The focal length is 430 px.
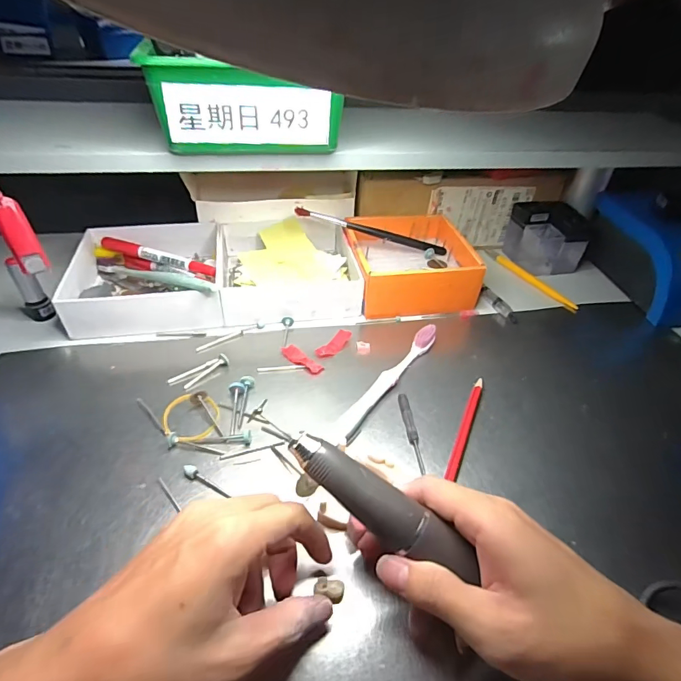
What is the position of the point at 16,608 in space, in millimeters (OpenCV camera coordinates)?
(-167, 139, 227)

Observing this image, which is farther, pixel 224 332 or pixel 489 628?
pixel 224 332

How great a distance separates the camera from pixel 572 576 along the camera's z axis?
172mm

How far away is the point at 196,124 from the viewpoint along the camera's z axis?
33.5 centimetres

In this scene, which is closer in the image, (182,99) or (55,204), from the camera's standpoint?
(182,99)

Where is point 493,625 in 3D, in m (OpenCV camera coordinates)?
(0.062, 0.115, 0.170)

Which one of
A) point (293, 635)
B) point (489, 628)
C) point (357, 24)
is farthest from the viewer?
point (293, 635)

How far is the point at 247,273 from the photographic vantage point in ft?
1.44

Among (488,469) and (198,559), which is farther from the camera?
(488,469)

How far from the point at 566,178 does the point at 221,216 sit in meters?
0.40

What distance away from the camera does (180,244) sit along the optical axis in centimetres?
48.8

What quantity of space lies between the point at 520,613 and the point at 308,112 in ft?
1.15

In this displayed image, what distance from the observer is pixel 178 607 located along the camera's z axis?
16.5 centimetres

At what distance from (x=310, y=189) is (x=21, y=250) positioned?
33.7 cm

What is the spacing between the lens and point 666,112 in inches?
23.12

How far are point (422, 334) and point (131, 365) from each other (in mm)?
246

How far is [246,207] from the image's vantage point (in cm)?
48.1

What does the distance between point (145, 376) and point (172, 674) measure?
0.775 feet

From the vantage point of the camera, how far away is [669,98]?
0.58 metres

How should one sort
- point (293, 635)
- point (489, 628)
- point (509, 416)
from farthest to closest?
point (509, 416) → point (293, 635) → point (489, 628)

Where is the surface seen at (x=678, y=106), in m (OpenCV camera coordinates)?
(0.457, -0.316, 0.577)

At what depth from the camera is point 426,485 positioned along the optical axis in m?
0.22

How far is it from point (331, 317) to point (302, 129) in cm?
16.3
